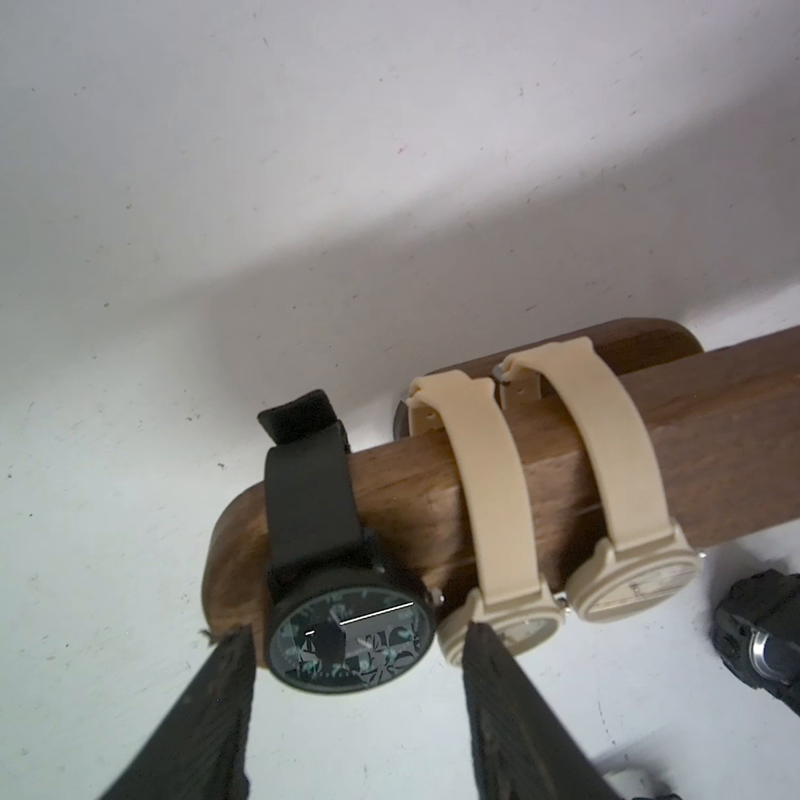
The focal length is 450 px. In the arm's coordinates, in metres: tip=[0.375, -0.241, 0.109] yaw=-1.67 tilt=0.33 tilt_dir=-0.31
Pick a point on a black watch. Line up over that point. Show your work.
Black watch: at (350, 641)
Where the gripper would land: (362, 635)
Offset right in the picture ~ -0.003 m
Offset up in the picture ~ -0.002 m
Picture right, in the arm's axes = (cos(yaw), sin(yaw)) = (cos(-1.67), sin(-1.67)) = (-0.099, -0.995)
Picture up, in the arm's axes = (-sin(yaw), cos(yaw)) = (0.995, -0.099)
Move = offset right * picture right + offset up * picture up = -0.003 * (-0.099, -0.995) + (-0.002) * (0.995, -0.099) = (-0.002, 0.003) m
Goal = tip + move = (0.375, -0.241) + (-0.002, 0.003) = (0.373, -0.238) m
Distance to move = sqrt((-0.002)**2 + 0.003**2) = 0.004 m
Lined up to begin with (within 0.02 m)? 0.004 < 0.02, so yes
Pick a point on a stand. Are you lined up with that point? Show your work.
Stand: at (770, 429)
Where the gripper would land: (362, 635)
Offset right in the picture ~ 0.105 m
Offset up in the picture ~ 0.039 m
Picture right, in the arm's axes = (cos(yaw), sin(yaw)) = (cos(-1.67), sin(-1.67)) = (-0.099, -0.995)
Picture up, in the arm's axes = (-sin(yaw), cos(yaw)) = (0.995, -0.099)
Move = offset right * picture right + offset up * picture up = 0.105 * (-0.099, -0.995) + 0.039 * (0.995, -0.099) = (0.028, -0.108) m
Goal = tip + move = (0.375, -0.241) + (0.028, -0.108) = (0.403, -0.349) m
Distance to move = sqrt(0.028**2 + (-0.108)**2) = 0.112 m
Lined up (within 0.02 m)? 0.112 >= 0.02, so no
